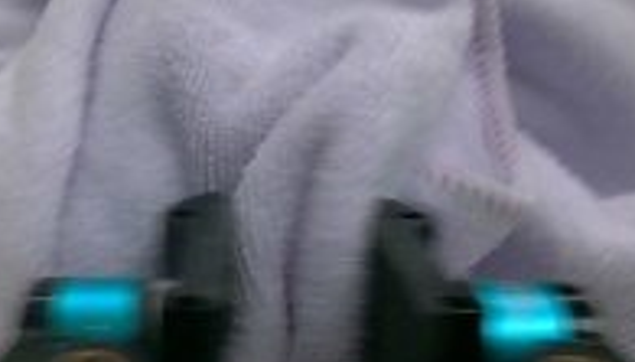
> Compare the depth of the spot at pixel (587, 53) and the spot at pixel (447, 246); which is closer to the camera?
The spot at pixel (447, 246)
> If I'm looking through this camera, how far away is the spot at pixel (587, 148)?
15.3 cm
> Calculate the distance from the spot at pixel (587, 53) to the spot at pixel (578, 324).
8.2 cm
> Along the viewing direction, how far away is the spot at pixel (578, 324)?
8.0 cm
